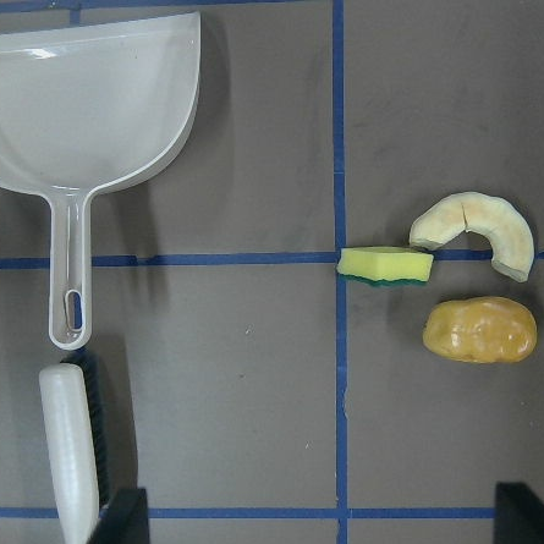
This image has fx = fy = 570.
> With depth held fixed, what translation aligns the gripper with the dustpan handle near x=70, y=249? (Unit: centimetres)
Left by 18.1 centimetres; up by 6.3 centimetres
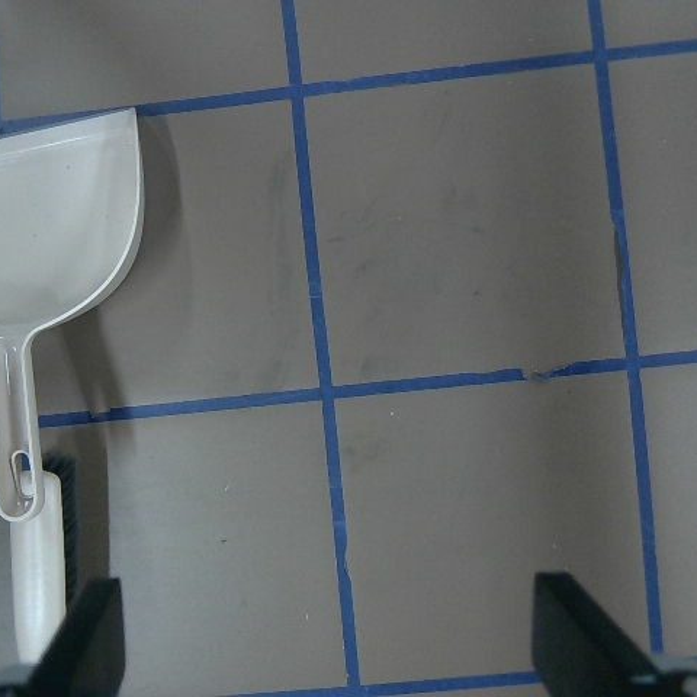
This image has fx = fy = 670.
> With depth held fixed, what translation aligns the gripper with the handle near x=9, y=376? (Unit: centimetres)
Left by 20.0 centimetres; up by 0.7 centimetres
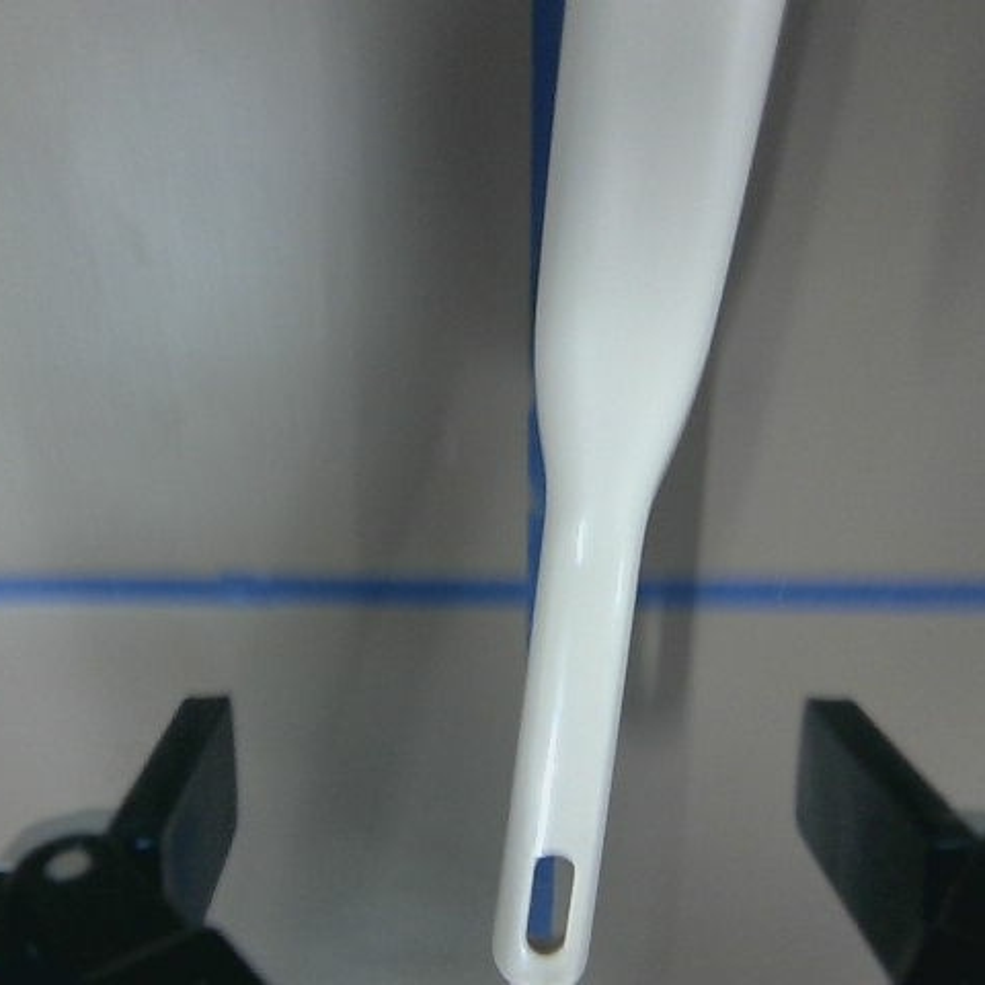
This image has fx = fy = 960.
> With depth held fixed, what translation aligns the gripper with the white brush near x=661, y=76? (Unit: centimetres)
Right by 2.7 centimetres; up by 10.9 centimetres
